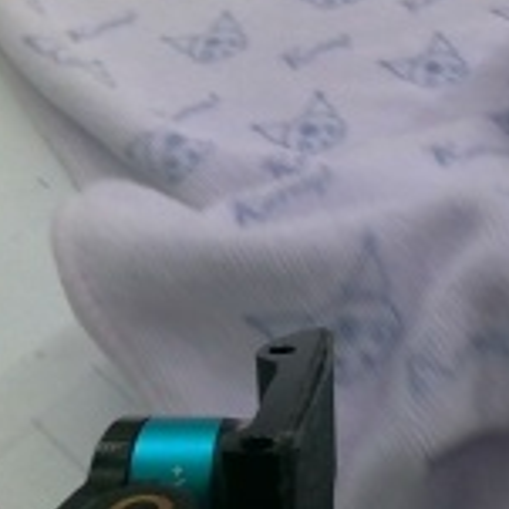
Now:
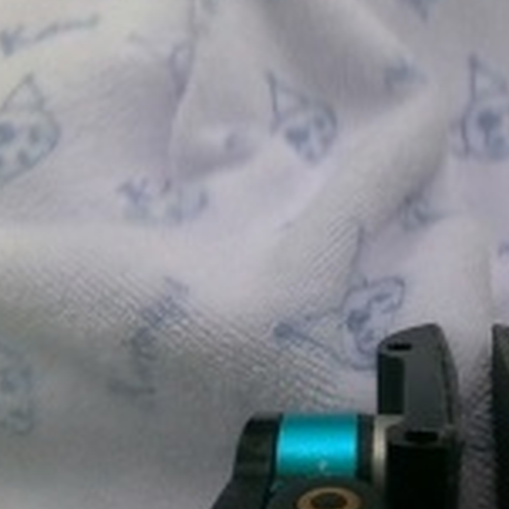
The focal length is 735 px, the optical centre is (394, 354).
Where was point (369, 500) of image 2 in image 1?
on the gripper
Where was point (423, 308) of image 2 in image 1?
out of view
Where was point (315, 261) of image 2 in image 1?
out of view
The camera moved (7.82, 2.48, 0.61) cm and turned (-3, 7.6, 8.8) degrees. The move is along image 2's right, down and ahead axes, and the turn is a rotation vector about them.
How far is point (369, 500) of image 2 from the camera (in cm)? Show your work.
Match in image 1: it moves with the camera, so can't triangulate
Depth by eye ~ 7.1 cm
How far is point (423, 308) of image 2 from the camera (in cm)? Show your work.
Match in image 1: out of view, so can't triangulate
Depth by eye ~ 13.1 cm
